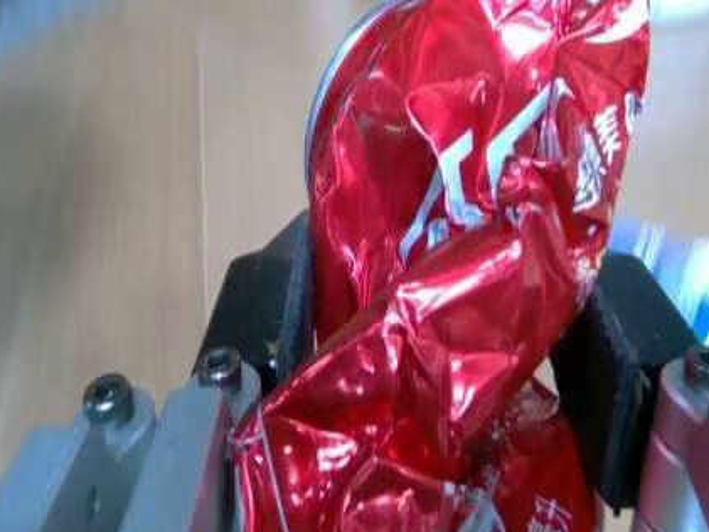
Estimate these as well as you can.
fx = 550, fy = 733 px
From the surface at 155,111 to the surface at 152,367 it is 285 millimeters.
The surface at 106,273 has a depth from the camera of 479 millimeters.
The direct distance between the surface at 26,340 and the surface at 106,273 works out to 73 millimeters.
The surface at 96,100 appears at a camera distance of 639 millimeters.
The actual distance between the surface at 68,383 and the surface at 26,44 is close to 476 millimeters.
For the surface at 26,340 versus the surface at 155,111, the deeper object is the surface at 155,111.
